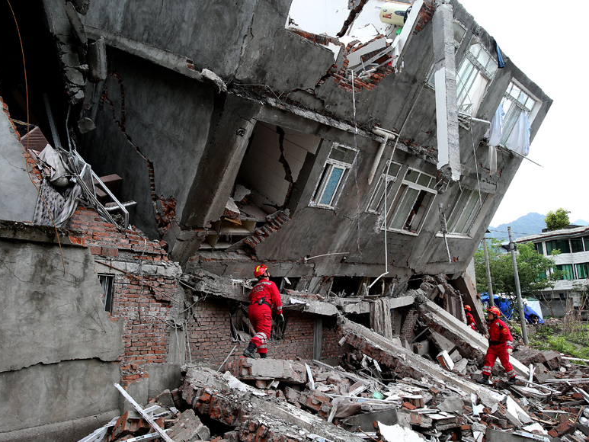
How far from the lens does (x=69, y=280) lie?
589 centimetres

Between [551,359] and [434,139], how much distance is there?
23.5ft

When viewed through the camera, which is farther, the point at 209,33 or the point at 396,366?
the point at 396,366

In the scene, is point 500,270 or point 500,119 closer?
point 500,119

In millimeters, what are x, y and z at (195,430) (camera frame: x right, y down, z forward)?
(-1266, 2677, 5743)

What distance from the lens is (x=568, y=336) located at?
67.0 feet

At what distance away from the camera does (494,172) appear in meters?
14.9

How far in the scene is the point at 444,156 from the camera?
33.9ft

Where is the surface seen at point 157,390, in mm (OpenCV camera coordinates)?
(-2054, 2536, 6721)

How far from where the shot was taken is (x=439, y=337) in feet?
47.0

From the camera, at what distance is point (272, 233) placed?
372 inches

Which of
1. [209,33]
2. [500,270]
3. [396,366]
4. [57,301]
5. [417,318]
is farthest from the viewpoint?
[500,270]

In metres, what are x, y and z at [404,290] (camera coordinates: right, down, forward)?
(3.59, 2.28, 14.96)

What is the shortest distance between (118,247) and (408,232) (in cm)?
865

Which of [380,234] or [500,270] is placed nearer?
[380,234]

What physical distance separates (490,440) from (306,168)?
5.73 meters

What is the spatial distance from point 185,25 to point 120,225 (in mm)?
3495

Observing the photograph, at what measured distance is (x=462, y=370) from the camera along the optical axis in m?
12.1

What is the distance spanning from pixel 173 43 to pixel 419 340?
37.9 feet

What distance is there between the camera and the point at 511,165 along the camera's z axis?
15691 mm

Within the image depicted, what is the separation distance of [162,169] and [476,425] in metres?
6.86

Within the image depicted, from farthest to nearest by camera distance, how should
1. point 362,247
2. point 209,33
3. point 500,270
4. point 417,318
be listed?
1. point 500,270
2. point 417,318
3. point 362,247
4. point 209,33

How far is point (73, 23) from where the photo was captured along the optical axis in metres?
7.24
